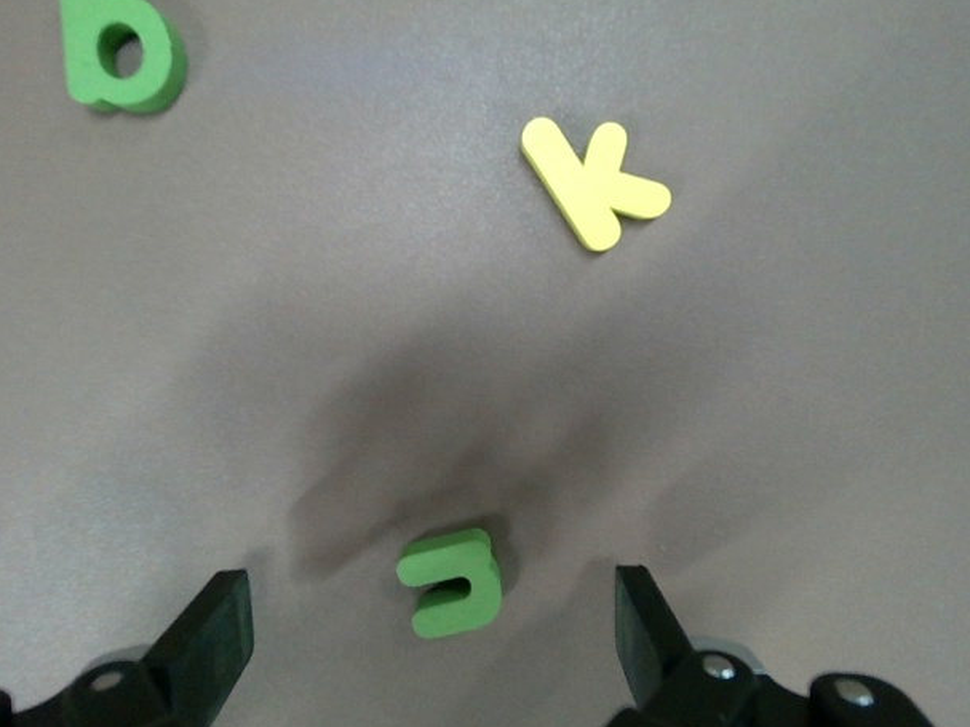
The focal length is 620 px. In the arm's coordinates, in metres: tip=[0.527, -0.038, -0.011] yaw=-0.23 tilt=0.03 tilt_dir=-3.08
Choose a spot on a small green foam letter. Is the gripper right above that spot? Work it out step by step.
Small green foam letter: pixel (104, 18)
Spot straight below the gripper: (434, 577)
Error right in the image ~ -0.069 m
Error up in the image ~ 0.137 m
Image right, in the arm's axes = (cos(yaw), sin(yaw)) = (cos(-0.23), sin(-0.23)) = (0.974, -0.228)
Image up, in the arm's axes = (-sin(yaw), cos(yaw)) = (0.228, 0.974)
Move = error right * image right + error up * image up = -0.069 * (0.974, -0.228) + 0.137 * (0.228, 0.974) = (-0.036, 0.149) m
New position = tip + move = (0.527, -0.038) + (-0.036, 0.149) = (0.491, 0.111) m
Distance to move = sqrt((-0.036)**2 + 0.149**2) = 0.153 m
Lined up (within 0.02 m)? 0.153 >= 0.02, so no
